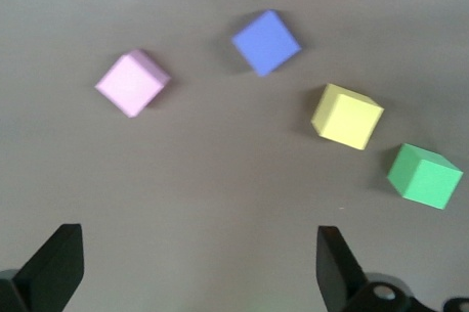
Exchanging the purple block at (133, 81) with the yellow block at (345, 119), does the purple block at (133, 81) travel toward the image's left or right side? right
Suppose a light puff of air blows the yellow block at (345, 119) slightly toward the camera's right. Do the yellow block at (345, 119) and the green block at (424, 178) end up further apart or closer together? closer together
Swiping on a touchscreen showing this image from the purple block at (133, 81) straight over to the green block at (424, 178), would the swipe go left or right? right
